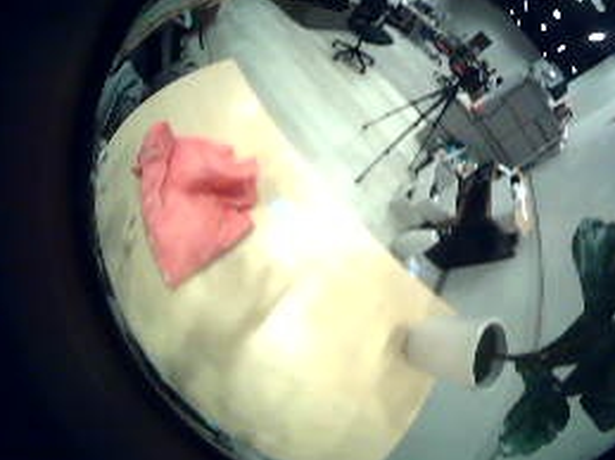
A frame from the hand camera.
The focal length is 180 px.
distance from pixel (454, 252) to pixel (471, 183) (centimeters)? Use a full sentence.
A string stretched from pixel (454, 252) to pixel (471, 183) would measure 61.4 cm.
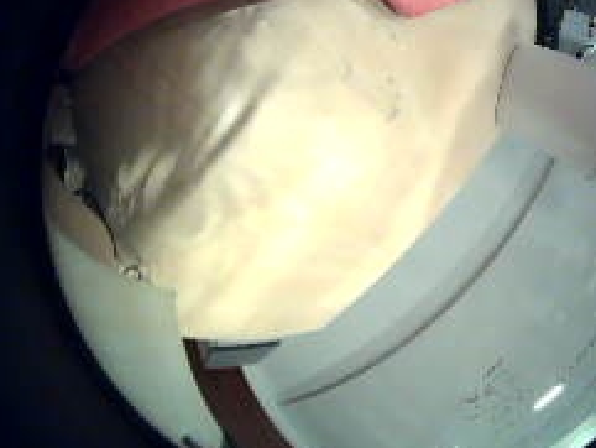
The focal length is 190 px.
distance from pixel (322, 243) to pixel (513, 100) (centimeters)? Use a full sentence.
A string stretched from pixel (322, 243) to pixel (513, 100) would measure 32.4 cm.
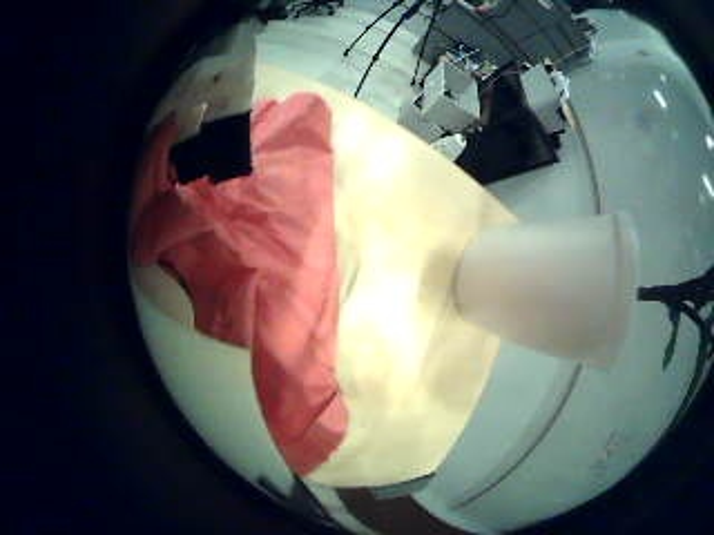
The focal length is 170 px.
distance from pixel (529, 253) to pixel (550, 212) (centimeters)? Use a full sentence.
A string stretched from pixel (529, 253) to pixel (550, 212) would measure 79.2 cm.
